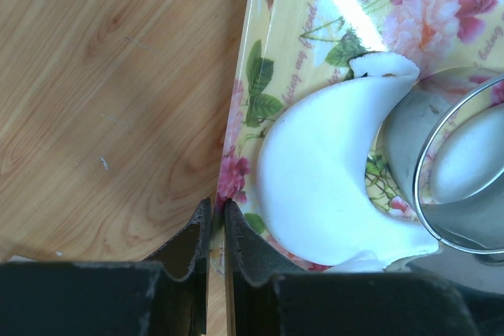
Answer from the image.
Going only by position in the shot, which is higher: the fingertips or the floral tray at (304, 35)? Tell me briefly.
In the shot, the floral tray at (304, 35) appears higher than the fingertips.
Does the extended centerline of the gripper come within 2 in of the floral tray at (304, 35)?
no
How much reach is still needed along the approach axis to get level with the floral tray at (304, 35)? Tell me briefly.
1.5 in from the fingertips.
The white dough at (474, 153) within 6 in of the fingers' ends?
yes
